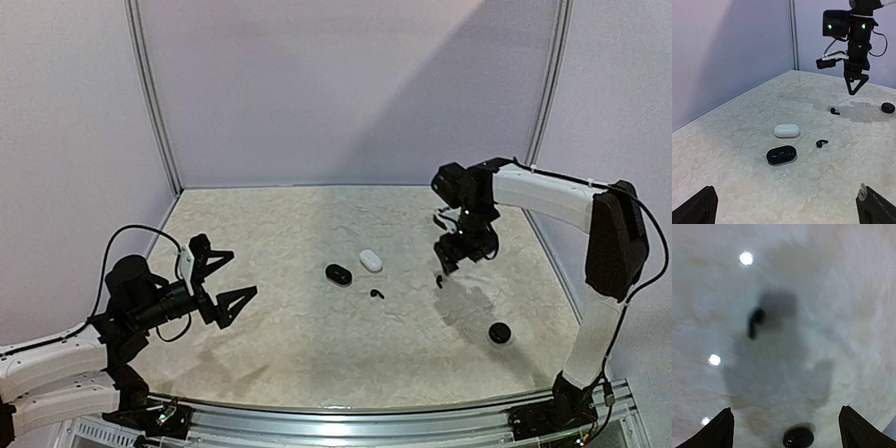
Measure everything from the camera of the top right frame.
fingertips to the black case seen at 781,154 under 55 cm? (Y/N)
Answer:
Y
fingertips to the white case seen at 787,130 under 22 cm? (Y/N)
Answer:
N
